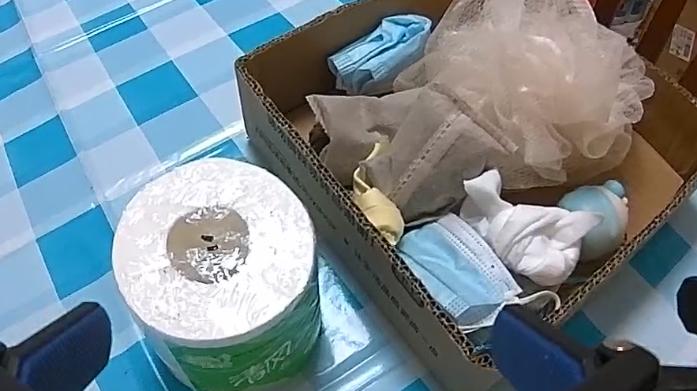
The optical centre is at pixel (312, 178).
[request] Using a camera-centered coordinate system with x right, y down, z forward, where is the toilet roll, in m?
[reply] (-0.040, 0.036, 0.269)
